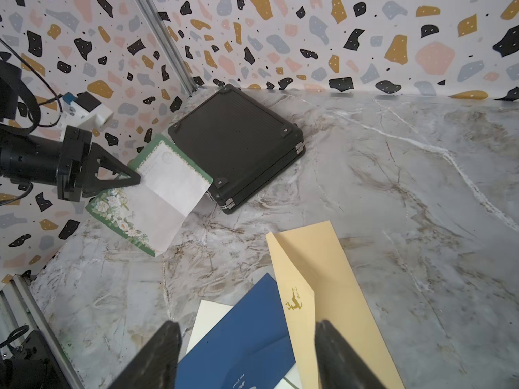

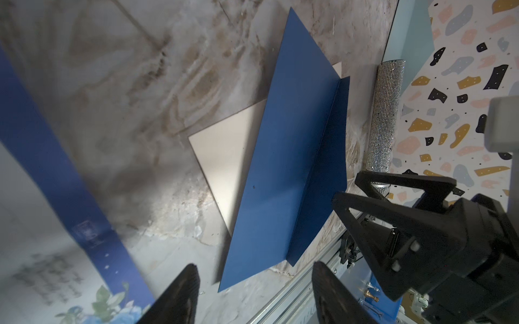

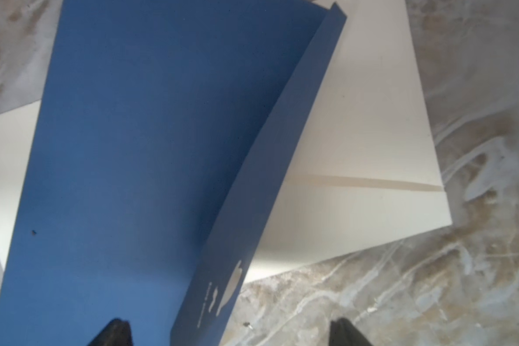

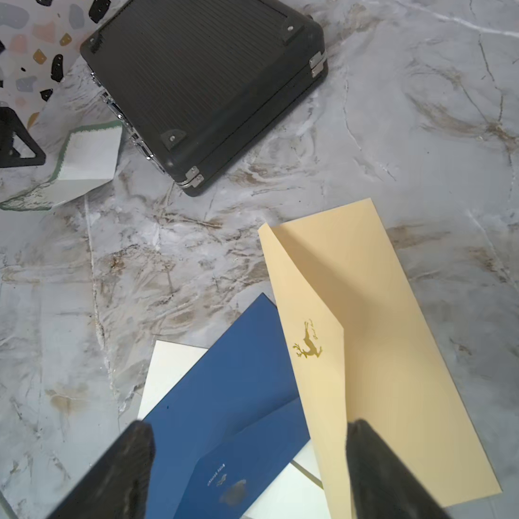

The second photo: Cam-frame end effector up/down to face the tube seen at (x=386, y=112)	Up
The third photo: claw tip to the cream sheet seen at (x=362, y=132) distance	0.10m
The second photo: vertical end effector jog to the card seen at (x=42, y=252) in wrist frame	Up 0.02m
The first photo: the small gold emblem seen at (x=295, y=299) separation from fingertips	0.23m
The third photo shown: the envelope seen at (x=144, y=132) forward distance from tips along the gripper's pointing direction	0.06m
